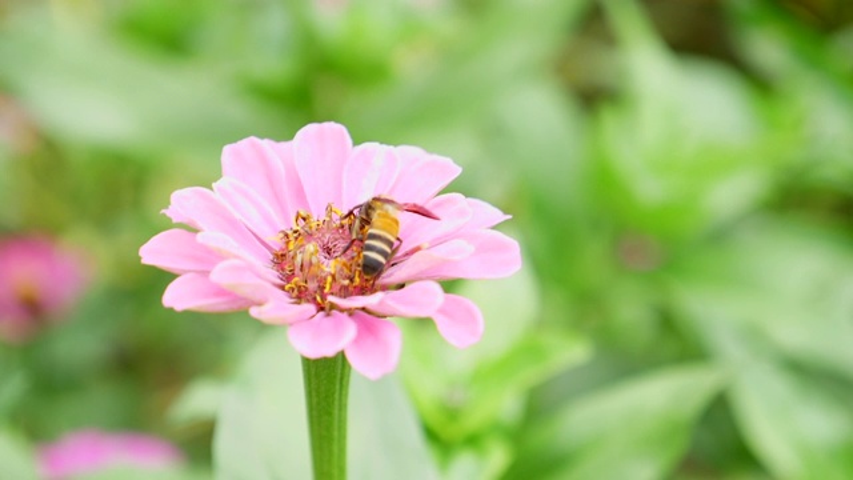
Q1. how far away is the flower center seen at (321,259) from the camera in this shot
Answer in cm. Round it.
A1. 27 cm

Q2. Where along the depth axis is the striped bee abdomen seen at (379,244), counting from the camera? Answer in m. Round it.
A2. 0.25 m

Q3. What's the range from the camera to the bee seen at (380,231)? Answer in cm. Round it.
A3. 25 cm

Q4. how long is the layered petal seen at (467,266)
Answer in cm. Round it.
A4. 2 cm

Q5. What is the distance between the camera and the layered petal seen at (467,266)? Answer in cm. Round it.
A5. 25 cm

